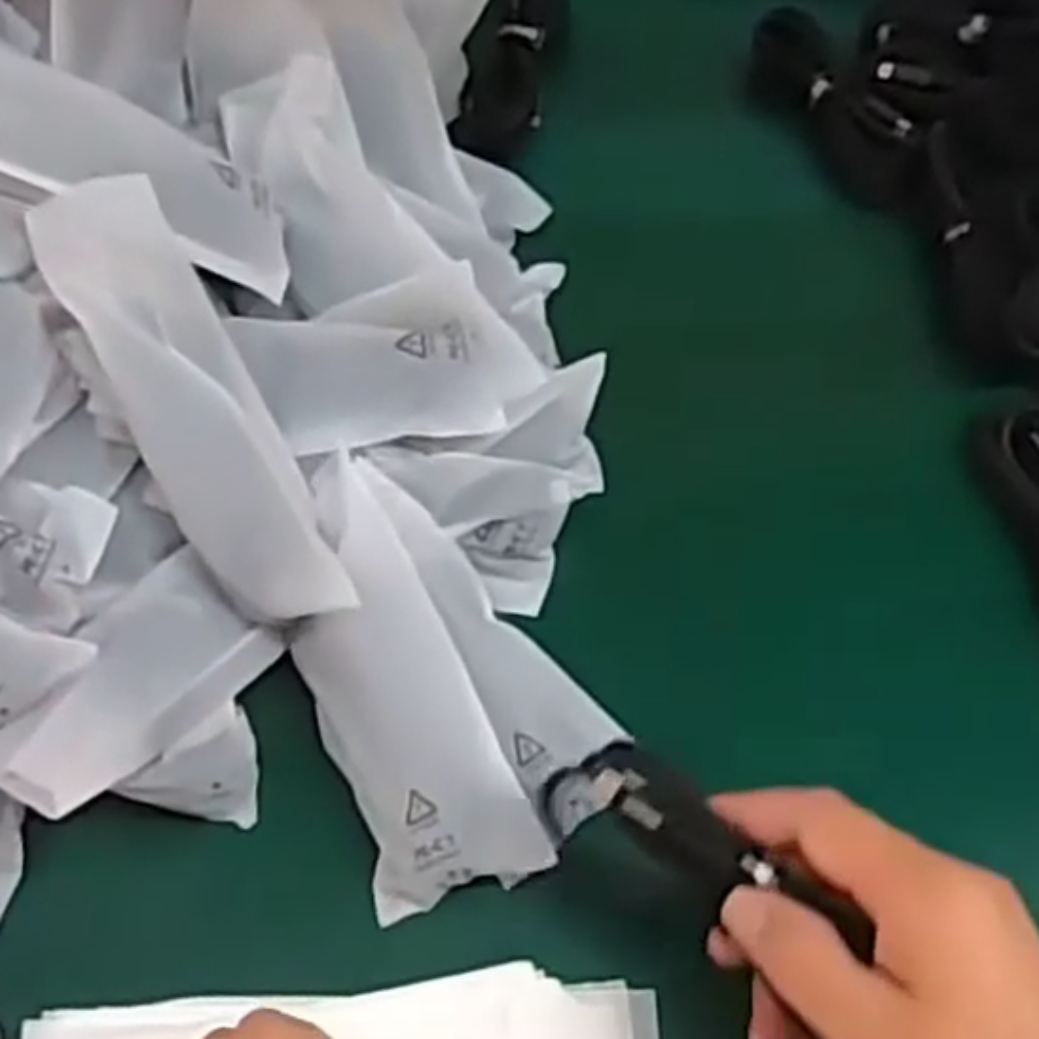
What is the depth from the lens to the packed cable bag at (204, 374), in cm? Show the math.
Opposite edges: (75, 185), (305, 616)
Actual size across the line of sight ≈ 15.9 cm
Size in pixels = √((305 − 75)² + (616 − 185)²) = 489 px
Focal length ≈ 1280 px
Distance from the camera = focal length × actual size ÷ size in pixels = 1280 × 15.9 ÷ 489 = 41.6 cm
